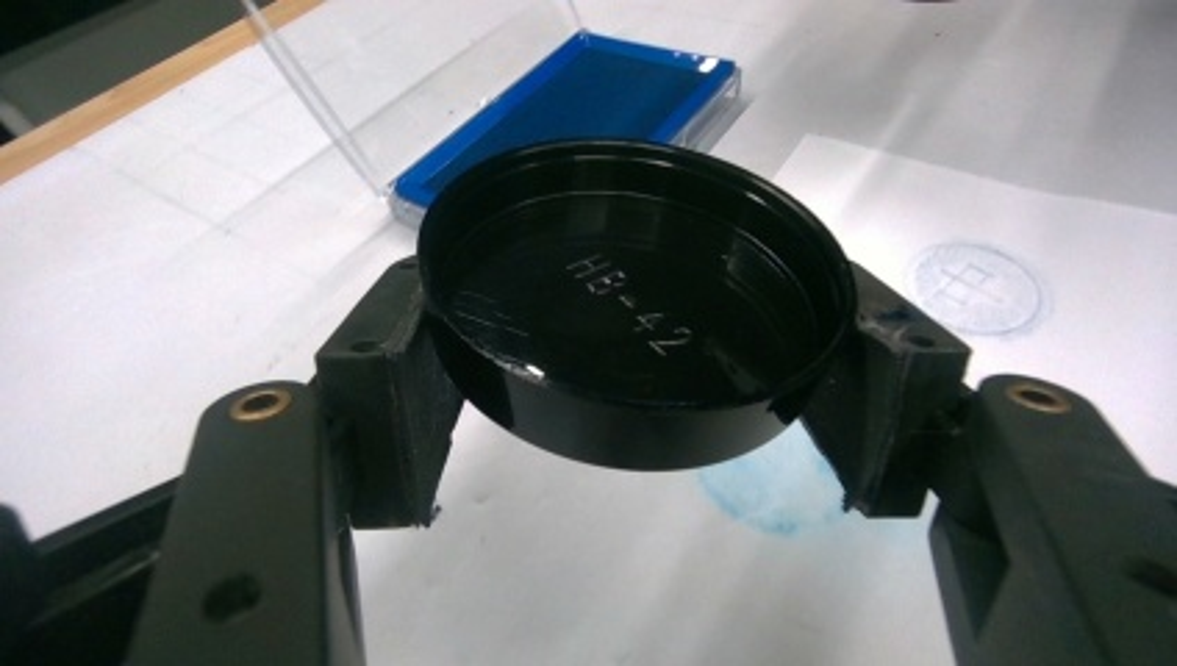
From this photo, how wide is the round stamp located at <978, 292>?
[A] 3.9 centimeters
[B] 1.9 centimeters
A
depth of the round blue imprint located at <773, 489>
[A] 15.8 centimeters
[B] 25.6 centimeters
A
